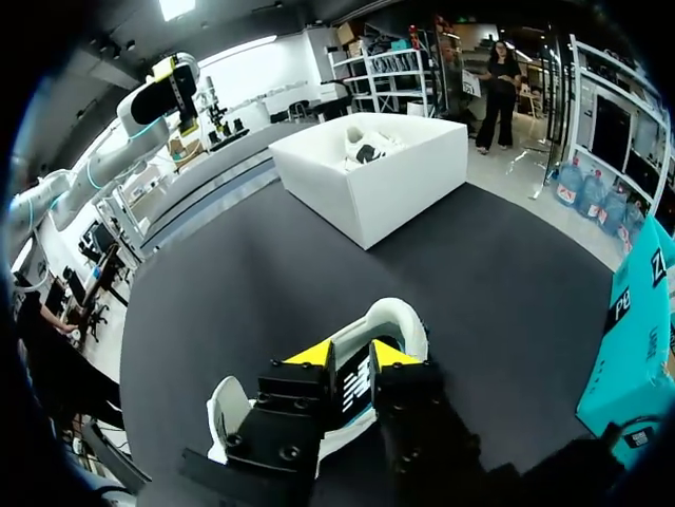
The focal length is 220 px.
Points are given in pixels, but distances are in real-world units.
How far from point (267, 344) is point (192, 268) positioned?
0.343 meters

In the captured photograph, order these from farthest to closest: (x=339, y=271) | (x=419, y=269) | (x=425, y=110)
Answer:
(x=425, y=110) → (x=339, y=271) → (x=419, y=269)

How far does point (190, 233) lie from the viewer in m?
0.588

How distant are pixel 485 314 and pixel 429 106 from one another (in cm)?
327.5

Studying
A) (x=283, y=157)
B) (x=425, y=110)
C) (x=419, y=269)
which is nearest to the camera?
(x=419, y=269)

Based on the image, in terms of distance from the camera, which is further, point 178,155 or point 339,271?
point 178,155

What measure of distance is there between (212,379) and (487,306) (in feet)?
1.328

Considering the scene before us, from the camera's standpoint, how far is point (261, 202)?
57.9 cm

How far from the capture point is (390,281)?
310mm

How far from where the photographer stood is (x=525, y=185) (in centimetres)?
164.8

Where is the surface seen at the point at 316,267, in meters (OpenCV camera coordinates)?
(-0.059, 0.013, 0.358)

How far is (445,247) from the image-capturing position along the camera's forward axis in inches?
12.97

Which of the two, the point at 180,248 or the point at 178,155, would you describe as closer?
the point at 180,248

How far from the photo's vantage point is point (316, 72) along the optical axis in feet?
10.945

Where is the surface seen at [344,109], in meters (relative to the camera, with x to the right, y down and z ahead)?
(-0.140, -2.337, 2.871)

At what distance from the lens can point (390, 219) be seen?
353mm

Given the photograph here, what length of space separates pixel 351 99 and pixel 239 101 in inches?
86.70

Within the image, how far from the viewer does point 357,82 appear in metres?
3.496

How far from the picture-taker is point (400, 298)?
0.947 feet

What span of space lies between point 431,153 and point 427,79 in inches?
121.24

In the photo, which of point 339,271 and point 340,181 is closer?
point 340,181

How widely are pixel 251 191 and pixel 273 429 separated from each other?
736 mm

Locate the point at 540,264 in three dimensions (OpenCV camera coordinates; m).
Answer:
(0.301, 0.007, 0.262)
